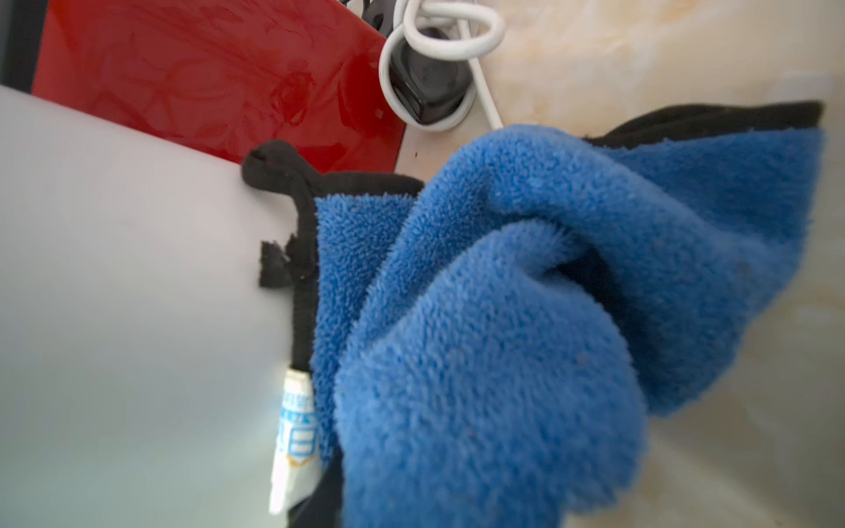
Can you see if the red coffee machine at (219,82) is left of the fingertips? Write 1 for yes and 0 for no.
1

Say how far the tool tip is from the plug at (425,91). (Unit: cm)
16.2cm

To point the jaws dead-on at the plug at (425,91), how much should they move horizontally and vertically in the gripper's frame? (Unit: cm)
0.6cm to the right, 9.0cm up

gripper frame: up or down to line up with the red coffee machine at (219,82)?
up

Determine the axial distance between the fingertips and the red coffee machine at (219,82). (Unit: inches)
4.7in

